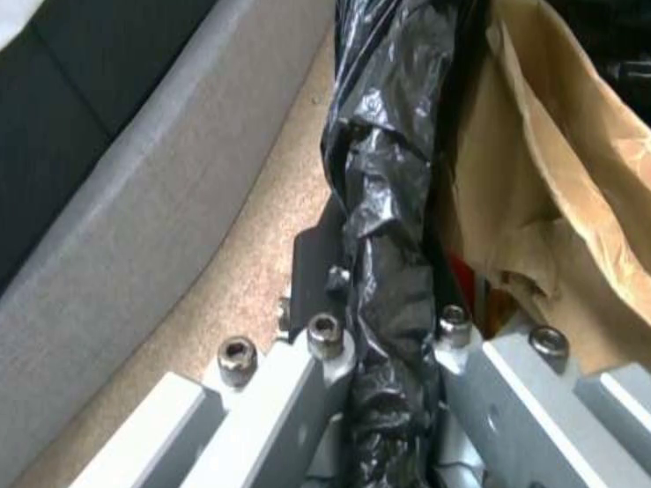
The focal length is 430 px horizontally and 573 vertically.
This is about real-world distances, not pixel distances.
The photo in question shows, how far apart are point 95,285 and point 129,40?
0.199m

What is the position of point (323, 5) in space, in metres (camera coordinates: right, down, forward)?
(-0.003, -0.263, 0.622)

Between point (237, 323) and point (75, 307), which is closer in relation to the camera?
point (75, 307)

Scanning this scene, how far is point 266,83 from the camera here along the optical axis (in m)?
0.562

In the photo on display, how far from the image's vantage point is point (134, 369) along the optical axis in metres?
0.534

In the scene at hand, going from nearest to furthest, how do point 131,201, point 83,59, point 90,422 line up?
point 83,59 < point 131,201 < point 90,422

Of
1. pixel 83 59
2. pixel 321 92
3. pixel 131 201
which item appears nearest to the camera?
pixel 83 59

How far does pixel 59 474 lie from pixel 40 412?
68mm

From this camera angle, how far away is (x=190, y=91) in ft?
1.501

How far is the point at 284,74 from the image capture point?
1.950ft

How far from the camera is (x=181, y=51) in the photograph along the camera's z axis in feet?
1.525

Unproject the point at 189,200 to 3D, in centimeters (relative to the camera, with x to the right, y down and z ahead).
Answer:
(-16.1, -3.9, 50.1)

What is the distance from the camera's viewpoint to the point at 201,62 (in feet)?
1.528

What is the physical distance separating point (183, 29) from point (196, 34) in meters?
0.016

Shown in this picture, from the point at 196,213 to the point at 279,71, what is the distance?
19.0cm

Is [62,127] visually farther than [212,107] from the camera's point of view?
No

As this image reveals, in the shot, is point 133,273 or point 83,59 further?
point 133,273

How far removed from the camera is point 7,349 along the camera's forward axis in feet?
1.370

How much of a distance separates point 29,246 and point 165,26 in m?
0.215

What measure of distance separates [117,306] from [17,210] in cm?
13.7

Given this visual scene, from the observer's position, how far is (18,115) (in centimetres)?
35.6

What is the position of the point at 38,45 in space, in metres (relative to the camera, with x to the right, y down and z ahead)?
(-0.247, -0.128, 0.350)

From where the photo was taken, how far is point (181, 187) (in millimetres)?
483
